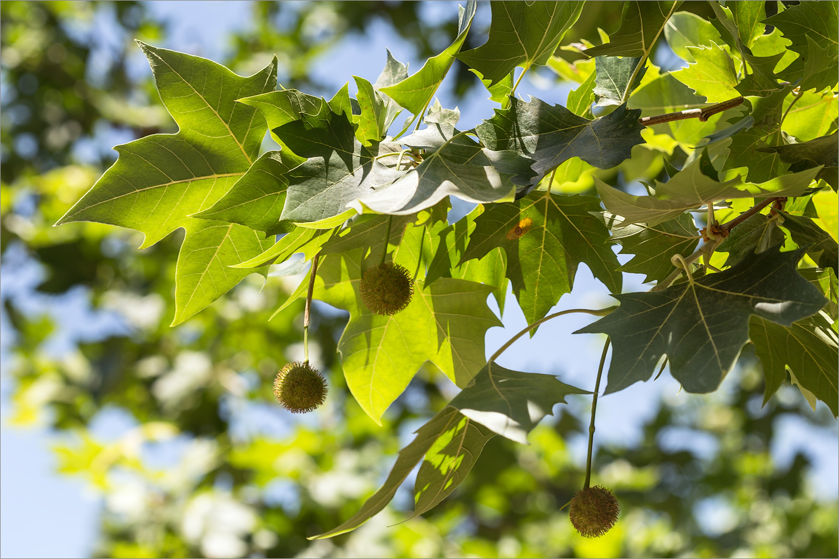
- Please compute the straight-line distance between the brown twig at column 692, row 112 and the green leaf at column 703, row 320. Roughly is fine. Reply in plain English.
- Taking depth into account, the brown twig at column 692, row 112 and the green leaf at column 703, row 320 are 13 cm apart.
- Please compute the straight-line distance between the thin stem at column 594, row 413 and the bristly fruit ball at column 386, row 289. Roughly is fine. Reply in plain English.
- Taking depth into account, the thin stem at column 594, row 413 and the bristly fruit ball at column 386, row 289 are 13 cm apart.
- Please compute the straight-line distance between the spot at column 443, row 309 and the sycamore leaf at column 187, row 174. Roughly is fine. Reply in plain English.
- Taking depth into account, the spot at column 443, row 309 and the sycamore leaf at column 187, row 174 are 16 cm apart.
- Please compute the straight-line distance between the spot at column 812, row 124 and the spot at column 544, row 250. Roughly is fine. Reply in plain English.
- Taking depth into account, the spot at column 812, row 124 and the spot at column 544, row 250 are 19 cm apart.
- Say the depth of the brown twig at column 692, row 112. Roughly is fine. Reply in plain English.
- The camera is separated from the brown twig at column 692, row 112 by 46 cm.
- Range to the sycamore leaf at column 187, row 174? Roughly is fine. Reply in plain English.
- The camera sees the sycamore leaf at column 187, row 174 at a depth of 46 cm.
